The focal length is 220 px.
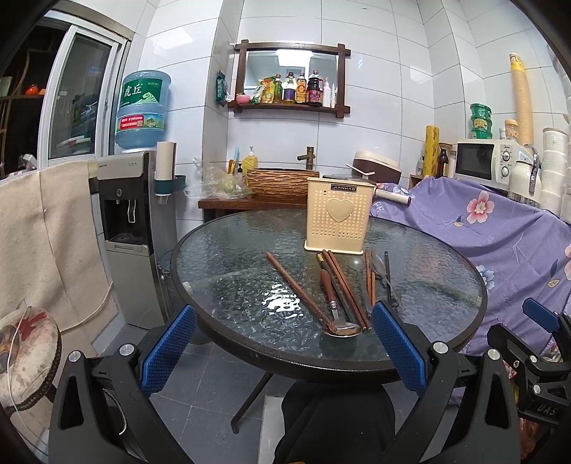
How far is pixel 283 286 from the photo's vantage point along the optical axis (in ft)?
1.13

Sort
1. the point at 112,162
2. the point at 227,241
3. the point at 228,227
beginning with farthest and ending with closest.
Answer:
the point at 112,162
the point at 228,227
the point at 227,241

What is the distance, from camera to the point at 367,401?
215 mm

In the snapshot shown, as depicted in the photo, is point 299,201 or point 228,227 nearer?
point 228,227

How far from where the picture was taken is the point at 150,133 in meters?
0.77

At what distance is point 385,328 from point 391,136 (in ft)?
5.10

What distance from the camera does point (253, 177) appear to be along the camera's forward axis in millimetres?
1036

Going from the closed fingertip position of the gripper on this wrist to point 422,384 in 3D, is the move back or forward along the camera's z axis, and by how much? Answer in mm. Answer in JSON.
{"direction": "back", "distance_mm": 80}

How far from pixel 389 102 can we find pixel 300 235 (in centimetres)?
129.7

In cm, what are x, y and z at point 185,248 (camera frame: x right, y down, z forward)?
(-22.5, 2.0, 45.9)

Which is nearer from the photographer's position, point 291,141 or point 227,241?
point 227,241

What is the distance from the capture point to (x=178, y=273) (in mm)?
357

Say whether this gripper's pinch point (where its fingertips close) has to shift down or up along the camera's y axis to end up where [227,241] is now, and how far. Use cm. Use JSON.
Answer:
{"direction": "up", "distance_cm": 3.2}

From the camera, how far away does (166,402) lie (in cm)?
63.1

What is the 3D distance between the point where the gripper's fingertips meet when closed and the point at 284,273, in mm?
241

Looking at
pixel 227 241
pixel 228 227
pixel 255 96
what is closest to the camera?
pixel 227 241

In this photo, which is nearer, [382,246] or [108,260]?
[382,246]

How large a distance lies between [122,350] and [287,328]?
21.2cm

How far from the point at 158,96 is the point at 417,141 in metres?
1.62

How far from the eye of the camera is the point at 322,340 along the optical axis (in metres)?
0.23

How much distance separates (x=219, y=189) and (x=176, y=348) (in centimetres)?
104.5

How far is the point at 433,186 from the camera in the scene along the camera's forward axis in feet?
3.38

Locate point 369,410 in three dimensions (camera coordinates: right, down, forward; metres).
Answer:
(0.108, 0.219, 0.201)

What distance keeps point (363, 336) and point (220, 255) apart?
0.32 metres

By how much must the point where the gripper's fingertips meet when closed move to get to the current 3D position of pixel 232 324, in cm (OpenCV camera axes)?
(-6.5, 7.0, 12.1)

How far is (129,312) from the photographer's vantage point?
972 mm

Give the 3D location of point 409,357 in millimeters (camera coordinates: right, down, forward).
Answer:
(47, 45, 65)
